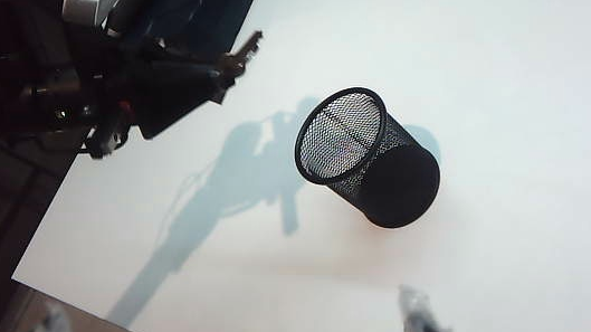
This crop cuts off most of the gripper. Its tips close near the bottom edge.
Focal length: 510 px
To line up with the black basket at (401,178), the gripper must shift right.
The black basket lies ahead of the gripper tips, along the gripper axis, by 11 inches.
